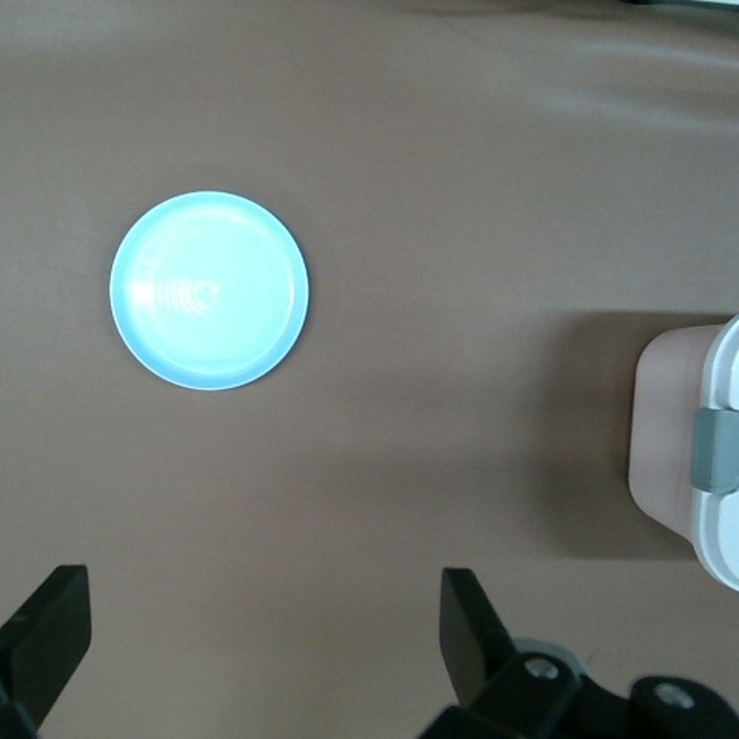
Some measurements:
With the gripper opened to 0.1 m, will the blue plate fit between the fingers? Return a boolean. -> False
